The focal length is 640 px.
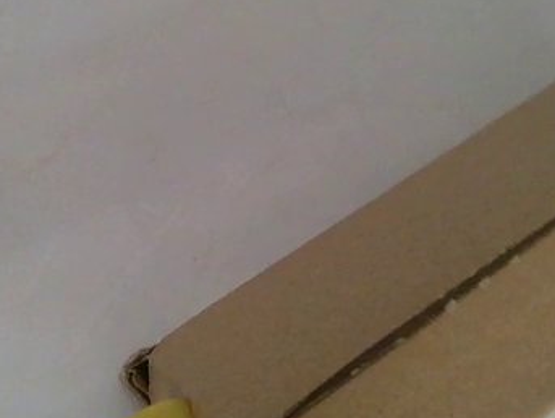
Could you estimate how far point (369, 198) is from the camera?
0.315 m

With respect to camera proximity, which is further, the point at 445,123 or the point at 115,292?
the point at 445,123

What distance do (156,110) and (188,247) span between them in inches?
2.72

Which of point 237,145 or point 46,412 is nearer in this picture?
point 46,412

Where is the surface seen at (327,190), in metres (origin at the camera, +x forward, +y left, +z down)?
(0.313, -0.023, -0.009)

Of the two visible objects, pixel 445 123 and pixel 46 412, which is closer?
pixel 46 412

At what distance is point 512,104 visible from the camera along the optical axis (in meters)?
0.344

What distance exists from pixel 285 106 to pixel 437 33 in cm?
9.4

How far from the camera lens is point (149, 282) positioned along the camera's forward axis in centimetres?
28.5

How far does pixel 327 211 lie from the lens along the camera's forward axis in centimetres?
31.0

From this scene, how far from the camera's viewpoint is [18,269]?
274mm

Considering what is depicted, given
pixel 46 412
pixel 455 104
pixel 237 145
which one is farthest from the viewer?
pixel 455 104

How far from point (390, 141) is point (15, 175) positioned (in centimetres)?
18.3

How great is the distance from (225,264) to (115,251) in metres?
0.051

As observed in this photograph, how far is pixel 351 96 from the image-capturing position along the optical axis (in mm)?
328

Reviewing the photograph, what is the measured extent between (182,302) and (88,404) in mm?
60

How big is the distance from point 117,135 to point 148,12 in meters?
0.069

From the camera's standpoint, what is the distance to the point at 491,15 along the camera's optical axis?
0.356 meters

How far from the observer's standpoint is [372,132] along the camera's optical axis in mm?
325

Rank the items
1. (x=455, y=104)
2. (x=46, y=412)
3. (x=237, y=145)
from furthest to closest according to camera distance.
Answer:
(x=455, y=104) → (x=237, y=145) → (x=46, y=412)

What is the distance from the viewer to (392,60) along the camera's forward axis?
1.108ft

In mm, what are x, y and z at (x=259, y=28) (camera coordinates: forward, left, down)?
(328, 10, -93)

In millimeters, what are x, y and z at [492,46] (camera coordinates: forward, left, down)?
(351, -113, -86)
